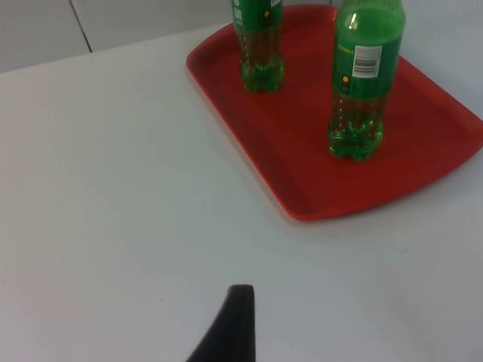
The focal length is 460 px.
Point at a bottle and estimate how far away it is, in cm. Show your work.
Position in the image: (370, 26)
Edge pixels: (333, 77), (392, 81)
Apparent size = sqrt((392 - 333)^2 + (81 - 77)^2) = 59 px
Actual size: about 5.7 cm
Depth = focal length * actual size / apparent size = 460 * 5.7 / 59 = 44.4 cm
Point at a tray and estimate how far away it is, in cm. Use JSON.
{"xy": [433, 135], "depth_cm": 54.8}
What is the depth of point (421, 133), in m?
0.552
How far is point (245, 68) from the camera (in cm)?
60.4
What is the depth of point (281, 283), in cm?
44.5
